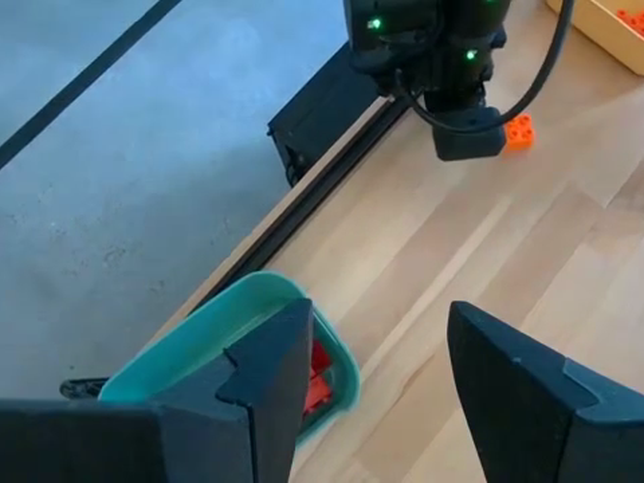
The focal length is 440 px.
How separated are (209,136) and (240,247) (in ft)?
3.757

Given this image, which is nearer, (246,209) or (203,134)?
(246,209)

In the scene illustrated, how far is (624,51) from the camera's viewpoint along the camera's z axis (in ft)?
1.594

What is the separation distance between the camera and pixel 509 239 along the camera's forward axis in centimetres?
46.1

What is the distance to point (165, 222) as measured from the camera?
4.672 feet

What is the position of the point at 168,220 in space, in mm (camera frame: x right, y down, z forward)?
(-494, -67, 1425)

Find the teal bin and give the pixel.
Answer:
[199, 356]

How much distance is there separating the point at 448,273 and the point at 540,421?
1.329 feet

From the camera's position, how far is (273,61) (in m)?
1.601

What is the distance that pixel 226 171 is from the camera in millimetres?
1463

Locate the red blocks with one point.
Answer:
[317, 383]

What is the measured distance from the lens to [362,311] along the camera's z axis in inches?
17.81

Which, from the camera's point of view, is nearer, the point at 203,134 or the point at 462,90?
the point at 462,90

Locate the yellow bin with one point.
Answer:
(640, 32)

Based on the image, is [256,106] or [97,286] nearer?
[97,286]

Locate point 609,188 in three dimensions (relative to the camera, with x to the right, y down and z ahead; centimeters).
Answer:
(32.0, -5.9, 46.6)

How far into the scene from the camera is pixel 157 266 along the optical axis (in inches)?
54.10

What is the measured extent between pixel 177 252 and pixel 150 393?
1.015m

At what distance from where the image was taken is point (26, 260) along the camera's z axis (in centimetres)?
143.2

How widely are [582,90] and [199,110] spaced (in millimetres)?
1323
